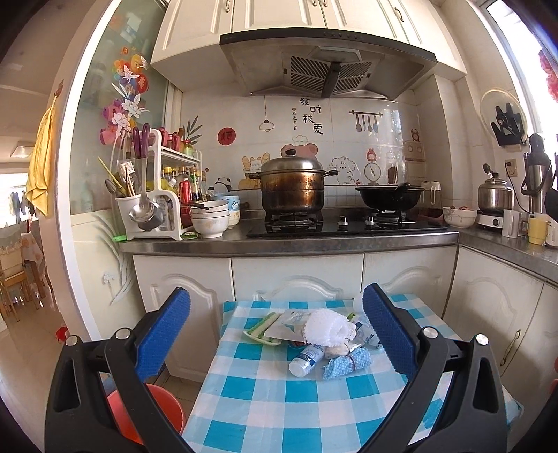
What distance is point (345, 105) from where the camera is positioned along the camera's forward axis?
101.8cm

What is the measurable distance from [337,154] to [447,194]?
0.650 metres

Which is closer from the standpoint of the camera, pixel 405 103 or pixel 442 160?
pixel 442 160

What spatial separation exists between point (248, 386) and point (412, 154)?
1345mm

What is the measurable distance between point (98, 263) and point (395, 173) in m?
1.486

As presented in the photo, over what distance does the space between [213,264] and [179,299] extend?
1.888ft

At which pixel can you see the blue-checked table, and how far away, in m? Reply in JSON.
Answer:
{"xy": [265, 401], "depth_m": 0.275}

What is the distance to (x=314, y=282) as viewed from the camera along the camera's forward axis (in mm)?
639

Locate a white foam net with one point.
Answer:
(326,328)

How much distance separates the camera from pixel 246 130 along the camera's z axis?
1.078 meters

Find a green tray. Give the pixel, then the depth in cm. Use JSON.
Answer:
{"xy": [265, 331], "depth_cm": 41.8}

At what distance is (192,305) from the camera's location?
0.680 m

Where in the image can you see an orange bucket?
[167,406]

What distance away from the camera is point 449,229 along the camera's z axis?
59.7cm

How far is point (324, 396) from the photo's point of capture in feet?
0.916

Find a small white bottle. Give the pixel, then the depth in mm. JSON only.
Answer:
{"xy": [307, 359], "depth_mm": 338}

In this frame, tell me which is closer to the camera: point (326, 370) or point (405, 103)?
point (326, 370)

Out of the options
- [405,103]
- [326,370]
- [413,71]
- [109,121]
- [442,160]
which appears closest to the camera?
[326,370]

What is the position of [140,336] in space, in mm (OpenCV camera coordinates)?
(-55, 44, 65)

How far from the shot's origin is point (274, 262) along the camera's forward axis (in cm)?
63.5

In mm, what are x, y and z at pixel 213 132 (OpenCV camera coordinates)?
(-352, -540, 1089)

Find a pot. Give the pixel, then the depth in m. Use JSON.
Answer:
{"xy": [293, 185], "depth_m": 0.748}

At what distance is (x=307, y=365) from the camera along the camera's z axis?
1.077ft
